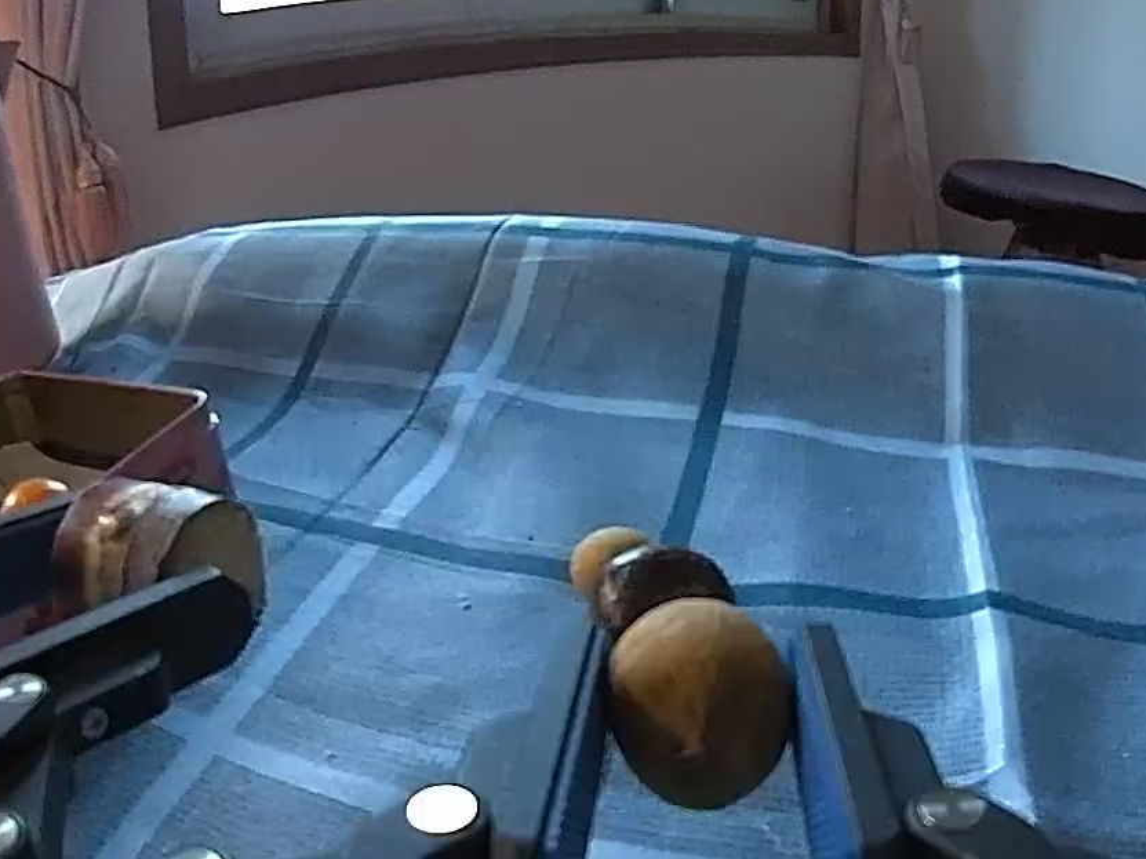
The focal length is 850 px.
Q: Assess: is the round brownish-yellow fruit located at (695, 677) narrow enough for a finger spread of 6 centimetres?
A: yes
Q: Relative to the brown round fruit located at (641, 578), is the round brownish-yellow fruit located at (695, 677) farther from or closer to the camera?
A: closer
